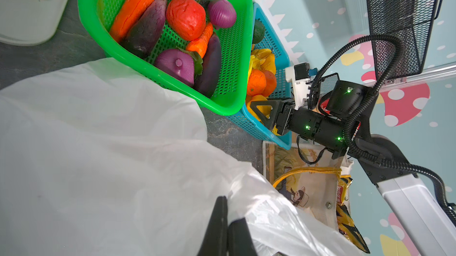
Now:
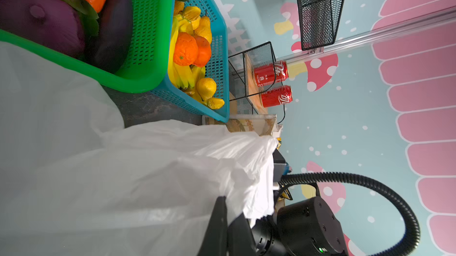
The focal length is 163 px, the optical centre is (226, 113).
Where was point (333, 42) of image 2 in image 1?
[420, 71]
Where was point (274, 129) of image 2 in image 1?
[343, 164]
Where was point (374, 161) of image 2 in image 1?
out of view
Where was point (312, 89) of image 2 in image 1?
[392, 124]
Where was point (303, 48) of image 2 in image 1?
[377, 78]
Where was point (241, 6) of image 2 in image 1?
[306, 42]
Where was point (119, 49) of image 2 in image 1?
[212, 83]
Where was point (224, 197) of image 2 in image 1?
on the gripper
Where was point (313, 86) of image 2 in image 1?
[393, 121]
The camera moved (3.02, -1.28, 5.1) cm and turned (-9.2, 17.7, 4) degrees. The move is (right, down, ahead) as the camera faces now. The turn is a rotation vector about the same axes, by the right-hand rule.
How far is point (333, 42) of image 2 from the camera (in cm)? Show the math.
Match in image 1: (420, 71)
Lens distortion: small, but non-square pixels can throw off triangulation
Estimated depth ≈ 45.1 cm
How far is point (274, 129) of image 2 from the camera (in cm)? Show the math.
Match in image 1: (343, 164)
Lens distortion: small
With the camera's turn undone = (343, 164) rotated by (9.2, -17.7, -4) degrees = (278, 126)
Shift in x = 278 − 274 = 4 px, too small to triangulate
Estimated depth ≈ 44.2 cm
